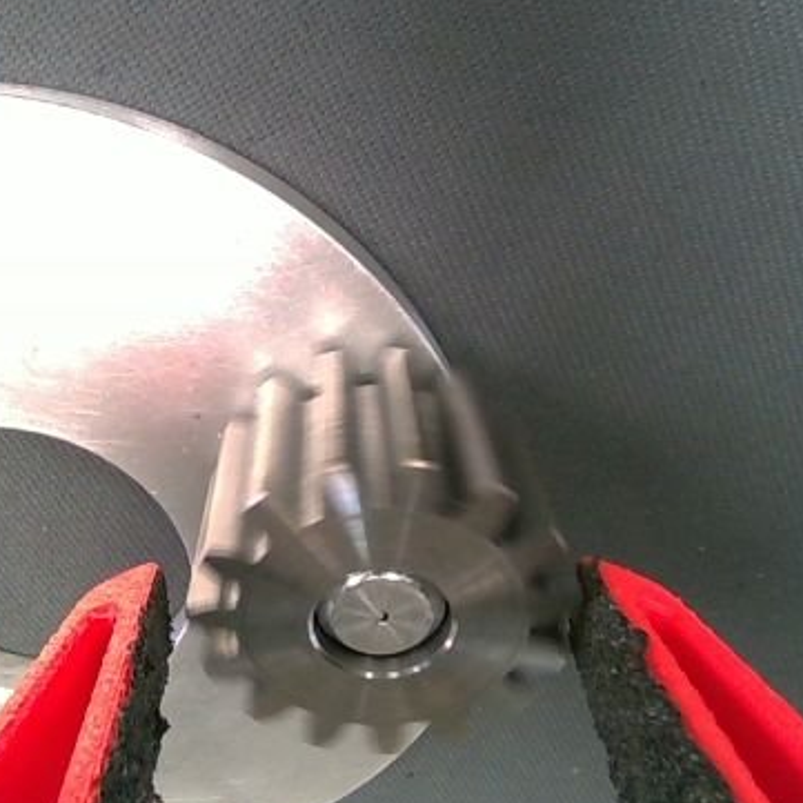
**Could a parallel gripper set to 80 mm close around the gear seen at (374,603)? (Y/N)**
Y

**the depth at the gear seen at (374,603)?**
I'd estimate 0.088 m.

